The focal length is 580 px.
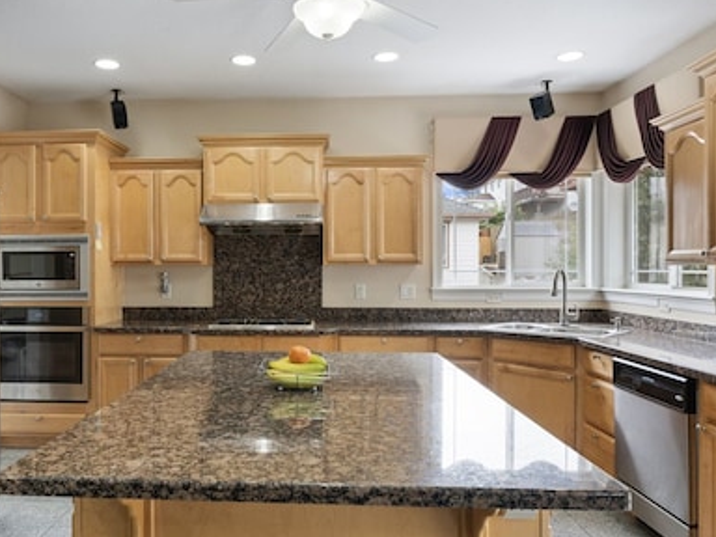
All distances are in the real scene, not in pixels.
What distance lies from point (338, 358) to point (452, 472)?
4.65ft

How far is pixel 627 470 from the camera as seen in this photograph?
3.14 m

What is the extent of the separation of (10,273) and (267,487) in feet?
12.2

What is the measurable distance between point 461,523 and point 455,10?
270 cm

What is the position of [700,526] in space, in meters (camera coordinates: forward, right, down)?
(2.62, 1.43, 1.10)

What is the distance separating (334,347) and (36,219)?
2350 mm

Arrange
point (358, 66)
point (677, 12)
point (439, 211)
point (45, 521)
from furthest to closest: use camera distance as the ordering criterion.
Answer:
point (439, 211) > point (358, 66) > point (677, 12) > point (45, 521)

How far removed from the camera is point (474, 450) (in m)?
1.30

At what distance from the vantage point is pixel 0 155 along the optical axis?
396 cm

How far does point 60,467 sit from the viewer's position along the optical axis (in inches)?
42.3

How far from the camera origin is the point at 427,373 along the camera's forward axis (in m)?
2.23

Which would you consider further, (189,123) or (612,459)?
(189,123)

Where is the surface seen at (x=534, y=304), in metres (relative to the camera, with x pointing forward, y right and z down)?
(4.76, 1.36, 0.29)

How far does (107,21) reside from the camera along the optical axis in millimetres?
3116

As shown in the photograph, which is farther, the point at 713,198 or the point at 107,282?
the point at 107,282

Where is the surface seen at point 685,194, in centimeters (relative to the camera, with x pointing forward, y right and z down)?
(318, 164, -37)

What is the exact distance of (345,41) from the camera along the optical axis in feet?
11.7

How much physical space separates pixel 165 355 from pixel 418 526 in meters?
3.03

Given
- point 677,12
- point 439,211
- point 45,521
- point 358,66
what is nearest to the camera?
point 45,521

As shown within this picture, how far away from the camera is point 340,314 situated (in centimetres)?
471

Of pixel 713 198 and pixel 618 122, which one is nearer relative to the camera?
pixel 713 198

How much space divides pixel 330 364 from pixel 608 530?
6.00ft

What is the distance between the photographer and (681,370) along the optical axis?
2.67m
